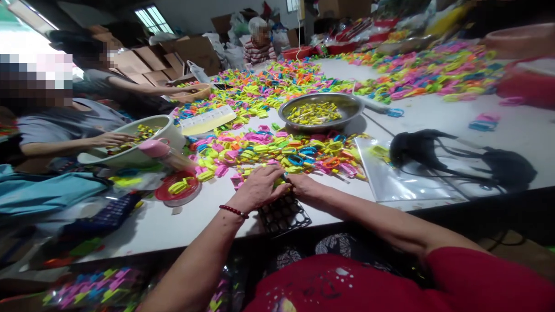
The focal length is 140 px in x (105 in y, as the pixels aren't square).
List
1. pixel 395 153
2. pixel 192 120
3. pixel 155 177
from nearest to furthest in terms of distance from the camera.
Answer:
1. pixel 395 153
2. pixel 155 177
3. pixel 192 120

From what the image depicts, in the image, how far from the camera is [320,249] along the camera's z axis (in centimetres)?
41.2

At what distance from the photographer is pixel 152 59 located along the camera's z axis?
3301 millimetres

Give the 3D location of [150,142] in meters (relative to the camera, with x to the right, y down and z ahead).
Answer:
(-0.403, -0.059, 0.472)

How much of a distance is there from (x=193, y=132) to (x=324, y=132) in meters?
0.706

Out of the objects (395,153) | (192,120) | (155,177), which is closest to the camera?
(395,153)

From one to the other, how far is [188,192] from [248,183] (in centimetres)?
33.4

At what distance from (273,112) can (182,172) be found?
628mm

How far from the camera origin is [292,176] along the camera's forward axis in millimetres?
412

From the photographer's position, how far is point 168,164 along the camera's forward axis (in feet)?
1.813

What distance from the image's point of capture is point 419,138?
0.386m

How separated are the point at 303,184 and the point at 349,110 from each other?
21.17 inches

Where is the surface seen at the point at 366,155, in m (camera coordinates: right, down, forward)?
(0.290, -0.004, 0.454)

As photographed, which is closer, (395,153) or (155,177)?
(395,153)

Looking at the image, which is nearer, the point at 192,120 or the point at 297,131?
the point at 297,131

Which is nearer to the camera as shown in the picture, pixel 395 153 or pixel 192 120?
pixel 395 153

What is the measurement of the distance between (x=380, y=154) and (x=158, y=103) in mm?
1780

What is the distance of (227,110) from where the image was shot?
2.752 ft

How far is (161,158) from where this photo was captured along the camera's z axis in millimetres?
494

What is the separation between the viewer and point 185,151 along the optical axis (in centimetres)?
67.0

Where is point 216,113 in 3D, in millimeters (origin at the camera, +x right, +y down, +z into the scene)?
(-353, -329, 846)

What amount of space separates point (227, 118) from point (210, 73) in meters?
2.614

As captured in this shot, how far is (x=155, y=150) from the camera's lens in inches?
18.26
